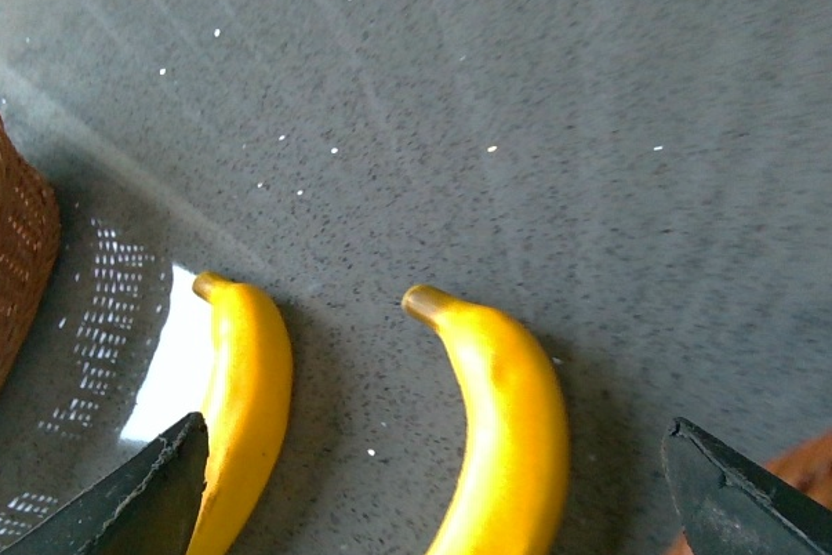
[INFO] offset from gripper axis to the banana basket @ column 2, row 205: Left 23.7 centimetres / down 3.8 centimetres.
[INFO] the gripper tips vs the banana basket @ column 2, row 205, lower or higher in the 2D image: Lower.
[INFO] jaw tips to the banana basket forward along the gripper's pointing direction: 23.1 centimetres.
